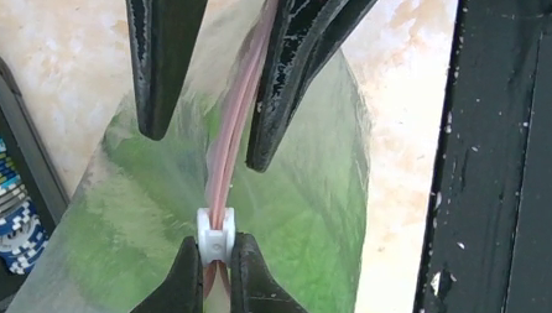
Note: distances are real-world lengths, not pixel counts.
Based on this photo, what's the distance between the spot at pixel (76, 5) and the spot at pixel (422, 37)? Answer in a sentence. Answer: The distance of the spot at pixel (76, 5) from the spot at pixel (422, 37) is about 30.1 cm.
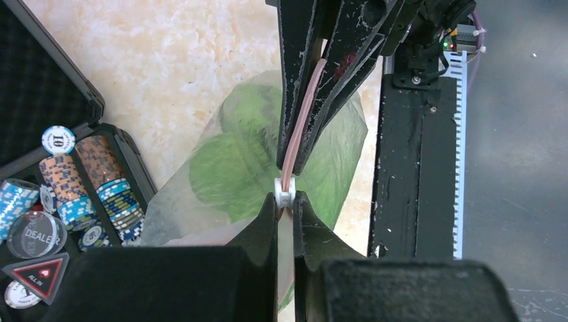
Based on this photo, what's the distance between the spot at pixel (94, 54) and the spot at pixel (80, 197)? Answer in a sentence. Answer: The distance of the spot at pixel (94, 54) from the spot at pixel (80, 197) is about 25.3 cm.
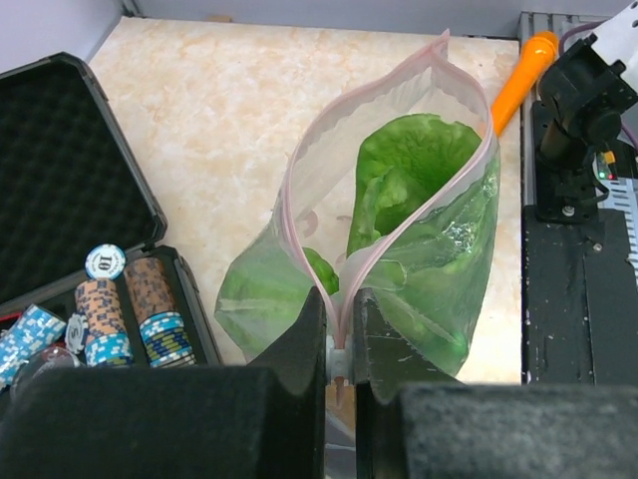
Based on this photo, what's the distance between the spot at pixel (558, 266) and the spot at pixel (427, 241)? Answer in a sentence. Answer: The distance of the spot at pixel (558, 266) from the spot at pixel (427, 241) is about 37.9 cm.
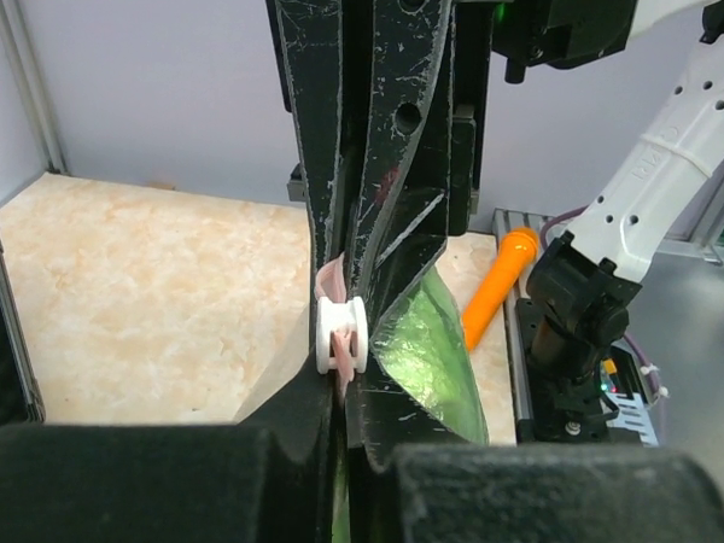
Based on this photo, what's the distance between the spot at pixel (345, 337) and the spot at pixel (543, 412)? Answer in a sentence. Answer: The distance of the spot at pixel (345, 337) from the spot at pixel (543, 412) is about 45.3 cm.
